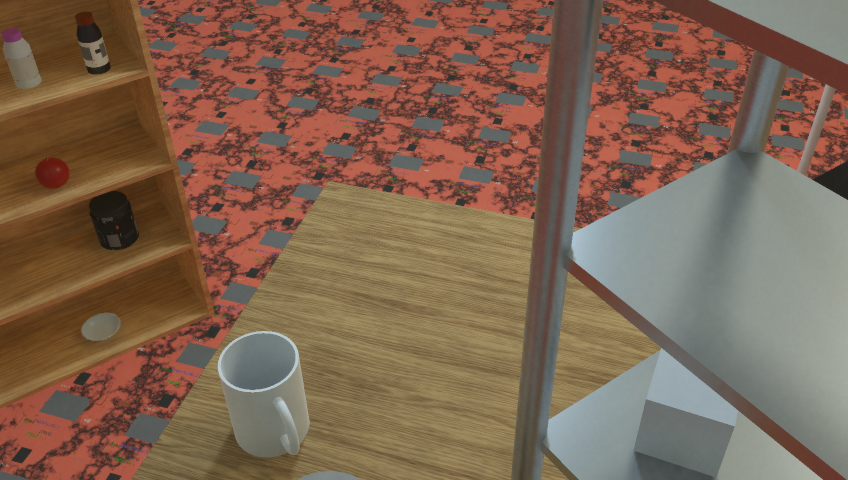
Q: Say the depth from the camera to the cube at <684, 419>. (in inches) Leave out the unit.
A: 20
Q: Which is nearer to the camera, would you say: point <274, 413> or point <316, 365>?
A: point <274, 413>
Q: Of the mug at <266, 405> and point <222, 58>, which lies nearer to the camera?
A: mug at <266, 405>
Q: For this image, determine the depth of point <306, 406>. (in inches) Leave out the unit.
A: 37
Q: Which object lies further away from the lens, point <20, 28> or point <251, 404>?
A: point <20, 28>
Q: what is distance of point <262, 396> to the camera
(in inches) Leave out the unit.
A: 34
